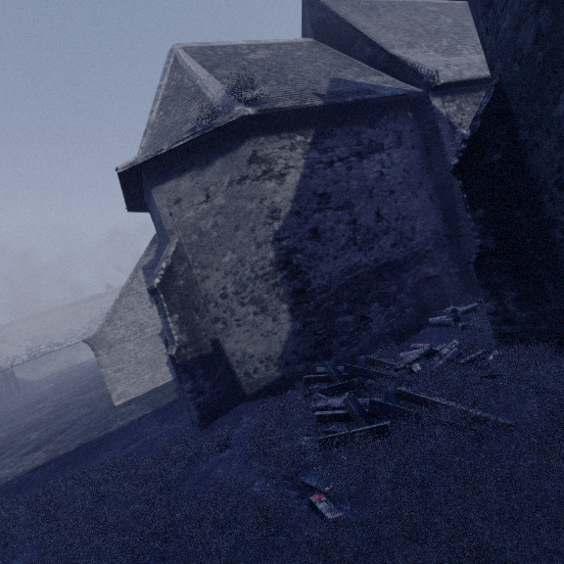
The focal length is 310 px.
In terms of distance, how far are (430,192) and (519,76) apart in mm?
5929

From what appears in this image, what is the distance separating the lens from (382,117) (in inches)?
382

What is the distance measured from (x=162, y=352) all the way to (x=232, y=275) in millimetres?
8526

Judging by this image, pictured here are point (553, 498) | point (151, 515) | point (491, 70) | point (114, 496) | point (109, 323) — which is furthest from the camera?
point (109, 323)

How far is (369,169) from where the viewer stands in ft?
30.6

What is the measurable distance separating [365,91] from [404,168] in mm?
2580

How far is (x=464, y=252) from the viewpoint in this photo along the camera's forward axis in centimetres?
1046

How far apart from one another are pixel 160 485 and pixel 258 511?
2.72 metres

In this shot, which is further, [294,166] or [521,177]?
[294,166]

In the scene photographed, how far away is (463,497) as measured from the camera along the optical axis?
11.1 ft

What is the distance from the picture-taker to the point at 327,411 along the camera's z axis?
5987 millimetres

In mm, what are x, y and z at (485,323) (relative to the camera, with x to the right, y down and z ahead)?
(4938, 1010, 7589)

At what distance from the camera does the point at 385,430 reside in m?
4.91

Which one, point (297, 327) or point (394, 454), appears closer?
point (394, 454)

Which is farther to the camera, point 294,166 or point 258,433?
point 294,166

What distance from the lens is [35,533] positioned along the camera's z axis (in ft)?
20.4

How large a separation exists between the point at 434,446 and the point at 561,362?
2.71 m

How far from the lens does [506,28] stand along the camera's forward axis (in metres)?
4.49

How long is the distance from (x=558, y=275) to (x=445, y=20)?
15.0 metres

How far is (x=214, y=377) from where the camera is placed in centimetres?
887

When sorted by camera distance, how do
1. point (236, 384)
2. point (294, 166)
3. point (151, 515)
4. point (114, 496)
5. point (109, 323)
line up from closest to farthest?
point (151, 515), point (114, 496), point (294, 166), point (236, 384), point (109, 323)

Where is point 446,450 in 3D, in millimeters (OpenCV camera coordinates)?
(2302, 2356, 4372)

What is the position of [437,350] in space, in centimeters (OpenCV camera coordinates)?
(337, 148, 680)
